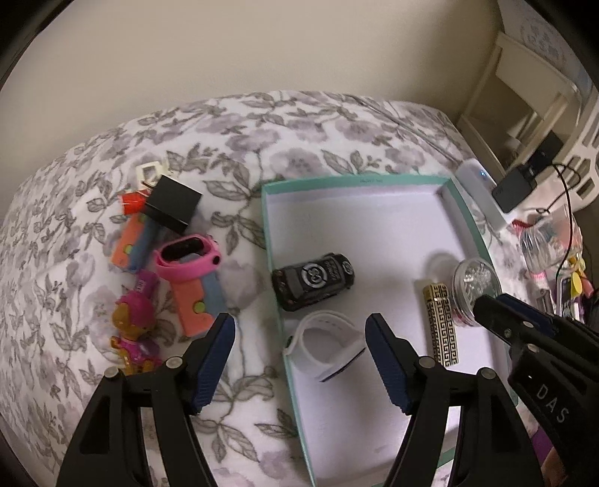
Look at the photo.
What is the depth value of point (x=300, y=127)? Give it in inches. Leave out the unit.
11.3
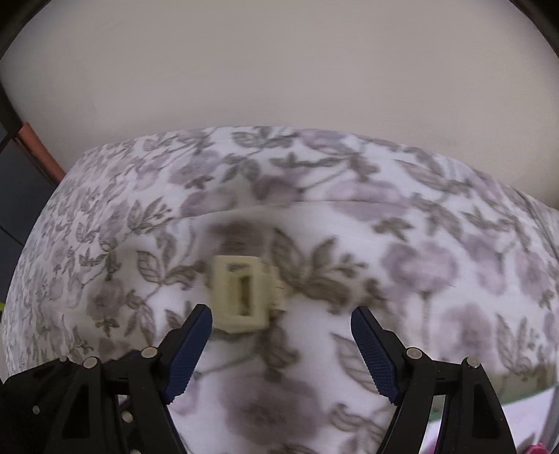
What is the depth value of point (x=349, y=429)? Give it in inches. Leave out the unit.
3.8
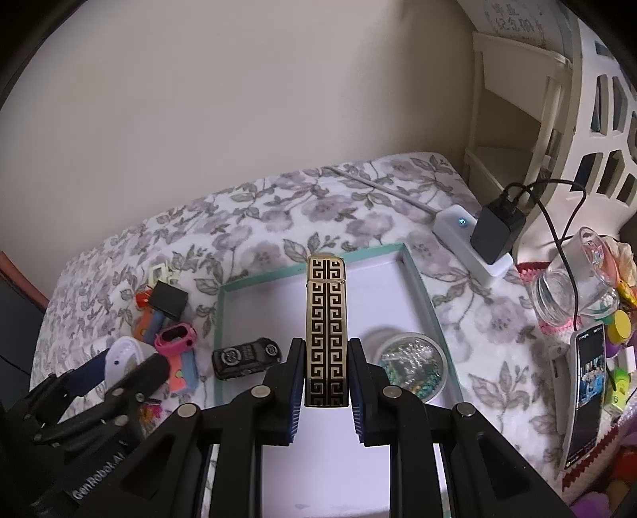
What is the depth value of point (x=389, y=171)? Give it in inches. Leave out the unit.
15.5
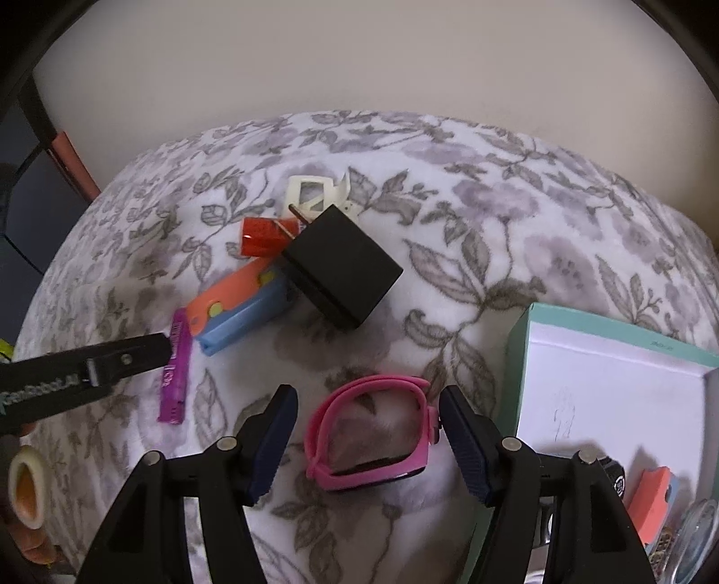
What is the depth value of point (x=197, y=351)? Give it in inches. Leave out the unit.
6.1
